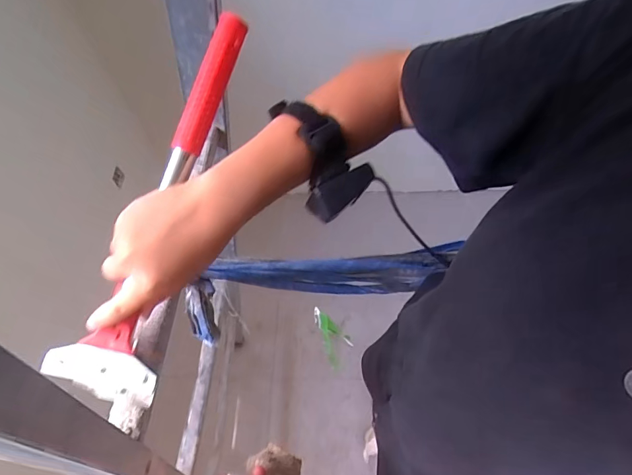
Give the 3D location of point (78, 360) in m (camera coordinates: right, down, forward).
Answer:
(-0.206, 0.107, 0.360)

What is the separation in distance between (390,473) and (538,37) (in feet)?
1.495

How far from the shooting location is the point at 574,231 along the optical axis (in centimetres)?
22.8

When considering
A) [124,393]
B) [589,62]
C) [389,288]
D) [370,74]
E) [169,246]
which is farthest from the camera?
[389,288]

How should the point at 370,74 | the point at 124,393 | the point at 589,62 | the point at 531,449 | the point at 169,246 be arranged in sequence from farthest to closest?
1. the point at 370,74
2. the point at 124,393
3. the point at 169,246
4. the point at 589,62
5. the point at 531,449

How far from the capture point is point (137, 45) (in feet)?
1.779

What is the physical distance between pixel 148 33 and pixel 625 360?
57.2 centimetres

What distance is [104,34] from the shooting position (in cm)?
52.9

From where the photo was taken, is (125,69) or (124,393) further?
(125,69)

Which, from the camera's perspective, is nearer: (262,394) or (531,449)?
(531,449)

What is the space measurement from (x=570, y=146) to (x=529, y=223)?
0.165 feet

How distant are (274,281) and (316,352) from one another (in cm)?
117.8

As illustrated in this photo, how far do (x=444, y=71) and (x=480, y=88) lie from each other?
0.038 m

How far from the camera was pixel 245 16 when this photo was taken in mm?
537

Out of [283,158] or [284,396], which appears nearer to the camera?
[283,158]

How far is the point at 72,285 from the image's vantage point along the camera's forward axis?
2.926 ft

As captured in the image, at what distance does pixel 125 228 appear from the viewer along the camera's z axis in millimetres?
322

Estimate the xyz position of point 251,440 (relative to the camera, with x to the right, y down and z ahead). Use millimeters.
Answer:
(-227, 712, 1457)

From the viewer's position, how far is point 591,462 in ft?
0.637

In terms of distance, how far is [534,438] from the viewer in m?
0.216

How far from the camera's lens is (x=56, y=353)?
35.9 cm

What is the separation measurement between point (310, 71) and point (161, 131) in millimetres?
268

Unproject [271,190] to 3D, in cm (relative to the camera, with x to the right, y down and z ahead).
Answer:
(-3.8, -4.0, 35.8)
